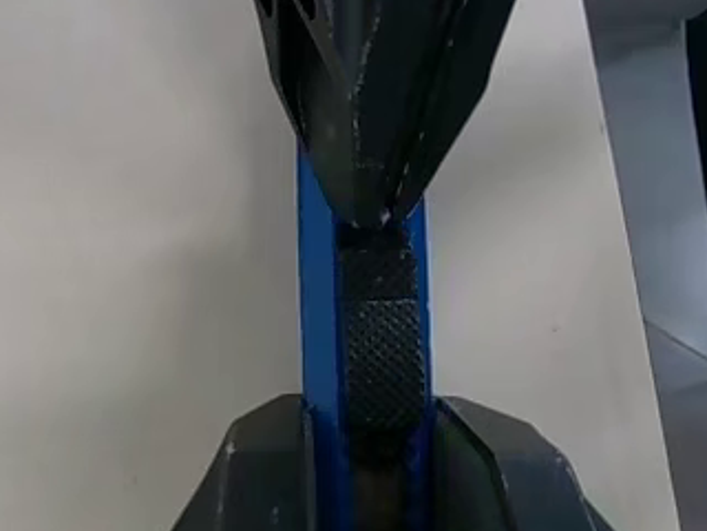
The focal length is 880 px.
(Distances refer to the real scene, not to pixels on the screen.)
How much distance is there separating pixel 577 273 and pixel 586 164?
1.6 centimetres

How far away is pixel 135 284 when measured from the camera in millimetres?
110

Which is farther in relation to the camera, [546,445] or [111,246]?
[111,246]

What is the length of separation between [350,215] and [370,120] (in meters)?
0.013

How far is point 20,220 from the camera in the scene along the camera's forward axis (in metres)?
0.111

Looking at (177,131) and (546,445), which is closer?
(546,445)

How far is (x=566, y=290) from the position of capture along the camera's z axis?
0.120 metres

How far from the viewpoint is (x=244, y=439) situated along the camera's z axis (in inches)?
3.31

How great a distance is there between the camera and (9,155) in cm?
11.4

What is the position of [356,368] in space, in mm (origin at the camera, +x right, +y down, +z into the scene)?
(0, 11, 93)

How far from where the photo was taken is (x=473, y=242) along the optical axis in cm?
11.9

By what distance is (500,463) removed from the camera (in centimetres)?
7.5

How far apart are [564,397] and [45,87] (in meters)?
0.080

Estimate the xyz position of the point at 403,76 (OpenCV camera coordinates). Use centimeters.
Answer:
(0.4, -1.7, 8.1)

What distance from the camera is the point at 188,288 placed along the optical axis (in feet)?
0.361

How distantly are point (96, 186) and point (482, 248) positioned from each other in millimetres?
52

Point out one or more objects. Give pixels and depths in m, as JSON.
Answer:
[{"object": "slim blue pen-like cutter", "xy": [359, 332], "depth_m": 0.095}]
